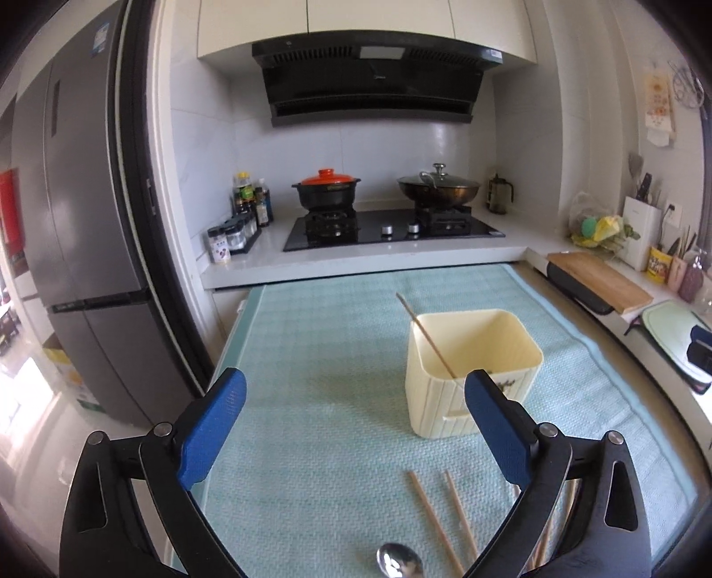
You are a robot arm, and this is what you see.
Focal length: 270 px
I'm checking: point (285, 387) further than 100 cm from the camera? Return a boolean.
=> False
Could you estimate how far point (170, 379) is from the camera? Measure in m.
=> It's 0.839 m away.
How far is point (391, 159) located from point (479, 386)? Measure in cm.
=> 124.7 cm
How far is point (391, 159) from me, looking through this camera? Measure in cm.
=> 115.0 cm or so.
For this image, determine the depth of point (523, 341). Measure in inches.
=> Approximately 12.6 in.
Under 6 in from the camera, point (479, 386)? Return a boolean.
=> True
